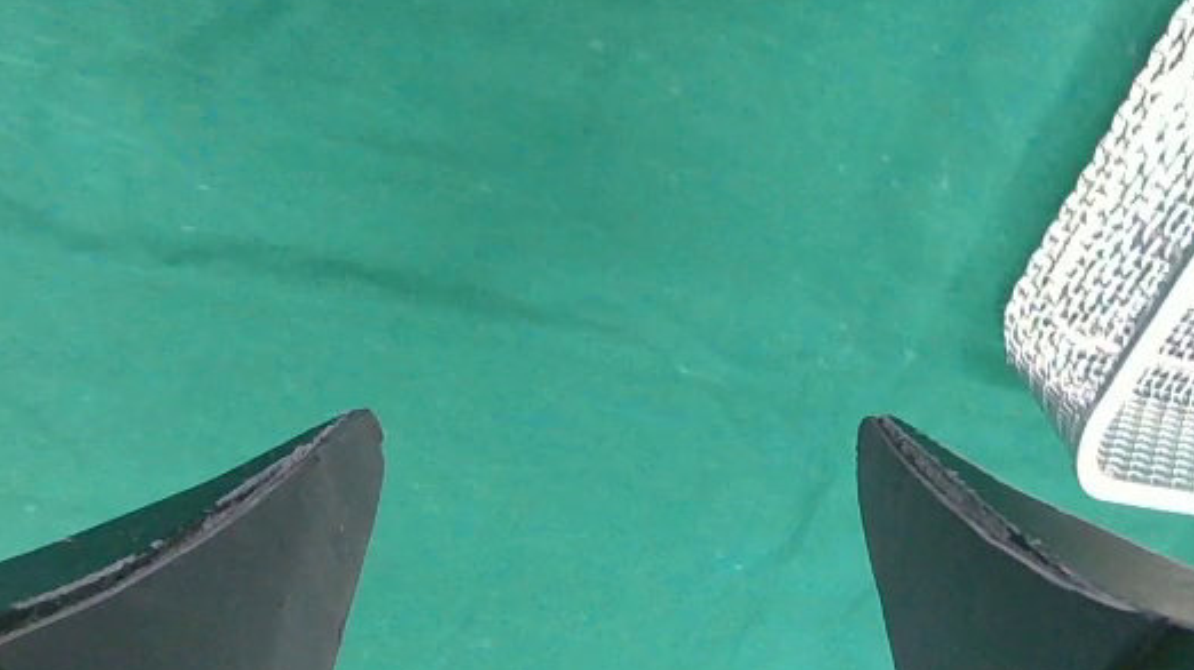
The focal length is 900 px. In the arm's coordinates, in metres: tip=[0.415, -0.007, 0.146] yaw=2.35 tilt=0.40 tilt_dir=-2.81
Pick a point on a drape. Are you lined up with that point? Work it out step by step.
Drape: at (566, 113)
Where the gripper would land: (563, 166)
Error right in the image: about 0.002 m
Error up in the image: about 0.016 m
Image right, in the arm's axes = (cos(yaw), sin(yaw)) = (cos(2.35), sin(2.35)) = (-0.703, 0.711)
Image up, in the arm's axes = (-sin(yaw), cos(yaw)) = (-0.711, -0.703)
Move = error right * image right + error up * image up = 0.002 * (-0.703, 0.711) + 0.016 * (-0.711, -0.703) = (-0.013, -0.010) m
Goal = tip + move = (0.415, -0.007) + (-0.013, -0.010) = (0.402, -0.017) m
Distance to move = sqrt((-0.013)^2 + (-0.010)^2) = 0.016 m
Lined up (within 0.02 m)? 0.016 < 0.02, so yes
